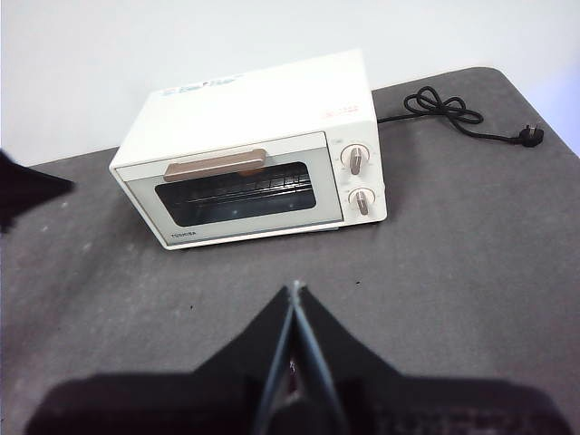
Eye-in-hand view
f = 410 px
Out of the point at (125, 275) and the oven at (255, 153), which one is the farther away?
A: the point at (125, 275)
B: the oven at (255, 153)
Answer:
A
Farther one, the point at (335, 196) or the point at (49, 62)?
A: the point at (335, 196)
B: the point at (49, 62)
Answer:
B
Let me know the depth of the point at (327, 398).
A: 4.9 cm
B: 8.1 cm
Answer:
B
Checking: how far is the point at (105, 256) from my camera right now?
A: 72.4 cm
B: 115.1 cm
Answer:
A
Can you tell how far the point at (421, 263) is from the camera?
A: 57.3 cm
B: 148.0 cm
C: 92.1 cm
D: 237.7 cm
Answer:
A
